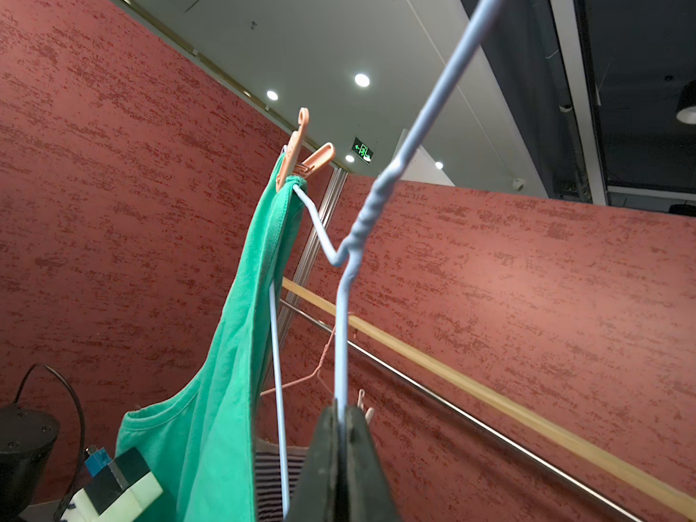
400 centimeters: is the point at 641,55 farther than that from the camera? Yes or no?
no
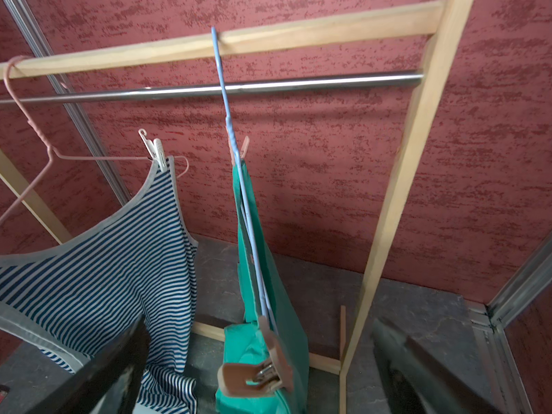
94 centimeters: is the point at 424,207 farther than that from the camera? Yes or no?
no
